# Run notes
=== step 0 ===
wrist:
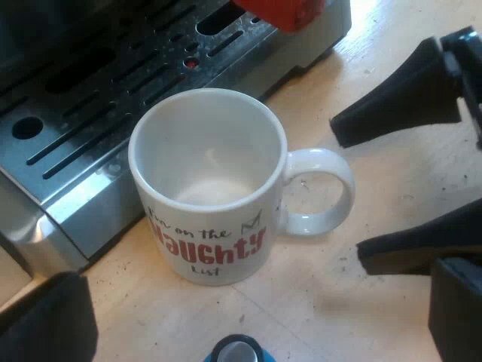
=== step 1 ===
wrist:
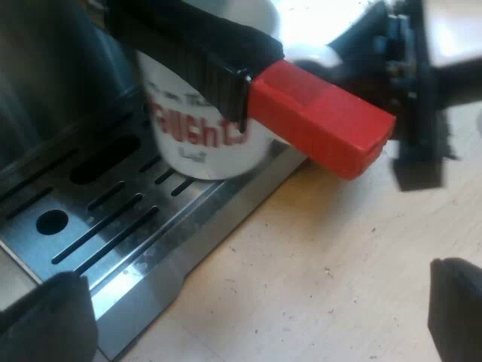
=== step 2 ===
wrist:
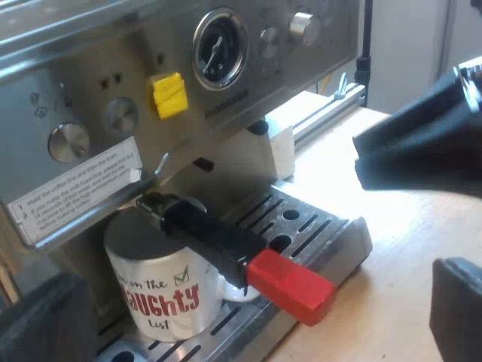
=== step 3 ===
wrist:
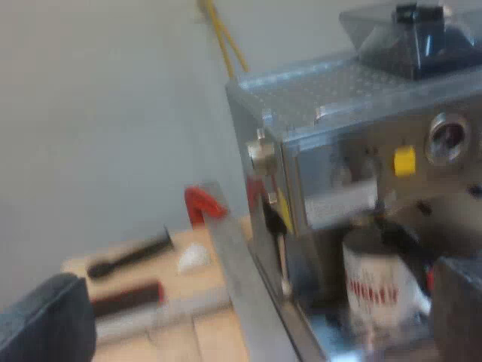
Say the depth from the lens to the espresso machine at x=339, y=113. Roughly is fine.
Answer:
0.39 m
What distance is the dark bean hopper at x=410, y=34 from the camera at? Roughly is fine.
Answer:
0.48 m
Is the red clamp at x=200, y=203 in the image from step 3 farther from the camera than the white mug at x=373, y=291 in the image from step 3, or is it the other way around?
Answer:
the red clamp
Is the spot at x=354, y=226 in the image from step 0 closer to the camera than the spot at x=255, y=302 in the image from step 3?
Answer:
yes
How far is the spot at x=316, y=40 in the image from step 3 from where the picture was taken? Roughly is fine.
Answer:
1.02 m
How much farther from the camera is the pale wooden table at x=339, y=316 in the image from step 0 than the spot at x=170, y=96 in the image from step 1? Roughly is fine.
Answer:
0.04 m
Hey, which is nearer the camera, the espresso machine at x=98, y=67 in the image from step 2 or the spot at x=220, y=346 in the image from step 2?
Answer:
the espresso machine at x=98, y=67 in the image from step 2
